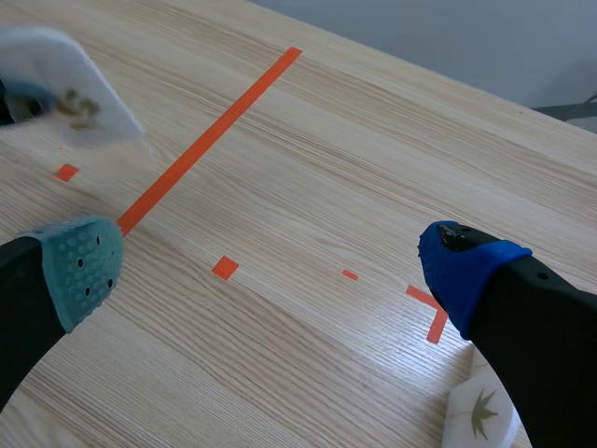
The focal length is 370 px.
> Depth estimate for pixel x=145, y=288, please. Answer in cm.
33.5
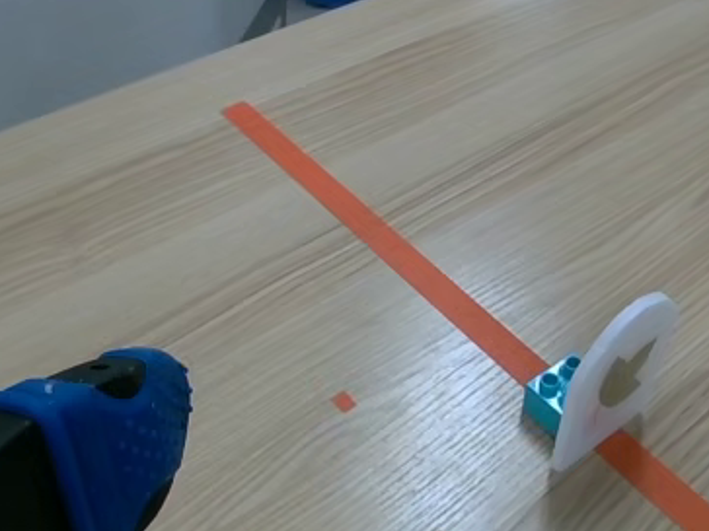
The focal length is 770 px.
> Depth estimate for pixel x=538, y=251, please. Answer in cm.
42.9
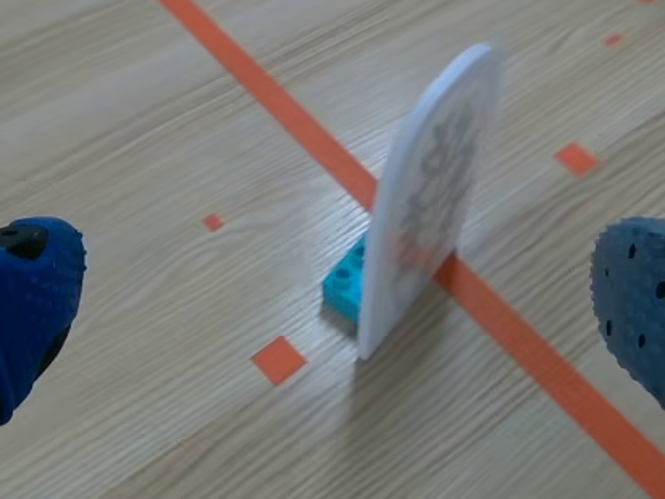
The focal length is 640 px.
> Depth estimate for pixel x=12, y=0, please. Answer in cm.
45.4
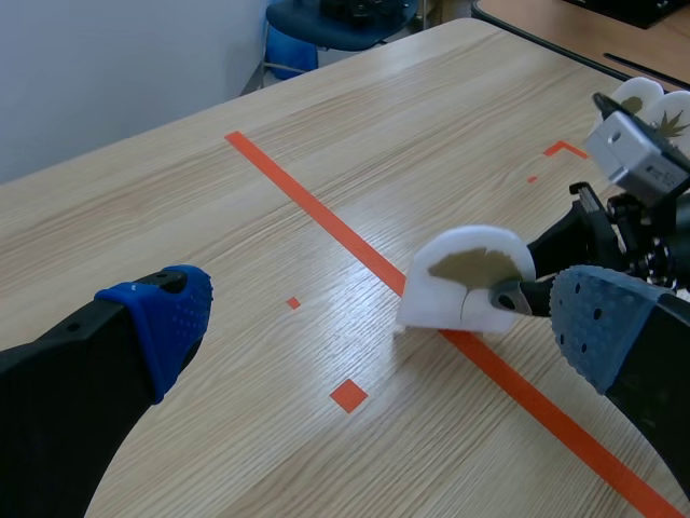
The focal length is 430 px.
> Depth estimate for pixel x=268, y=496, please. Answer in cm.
26.0
